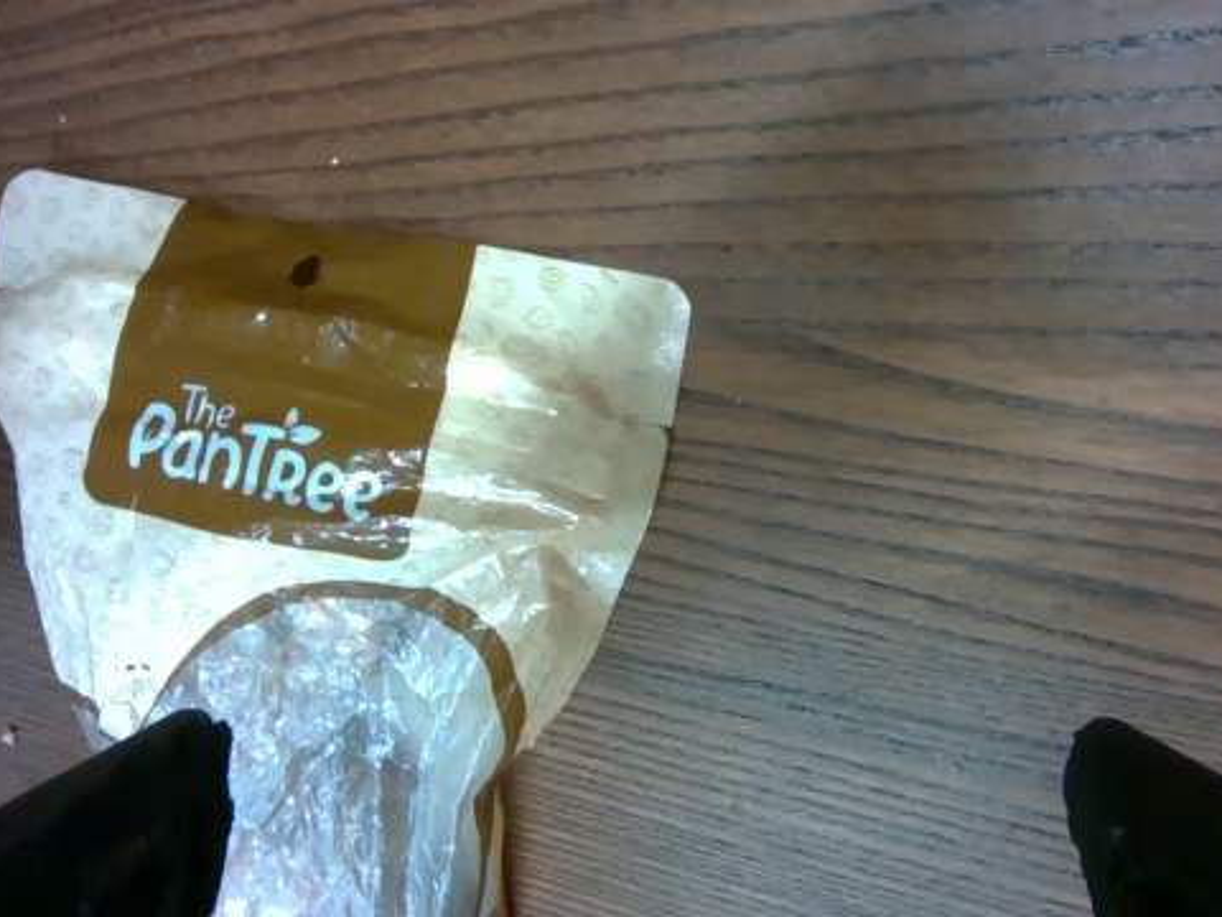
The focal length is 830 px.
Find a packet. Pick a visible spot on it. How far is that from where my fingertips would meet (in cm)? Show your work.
Where the fingertips would meet: at (670, 758), depth ≈ 9.5 cm
Packet: at (337, 419), depth ≈ 16.0 cm
Forward = object depth - fingertip depth = 16.0 - 9.5 = 6.5 cm
Right of the fingertips ≈ -6.5 cm
Down from the fingertips ≈ -4.2 cm
Straight-line distance = √(forward² + right² + down²) = √(6.5² + (-6.5)² + (-4.2)²) = 10.1 cm
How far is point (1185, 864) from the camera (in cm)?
7.4
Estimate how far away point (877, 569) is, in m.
0.158
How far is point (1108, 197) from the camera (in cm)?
13.1
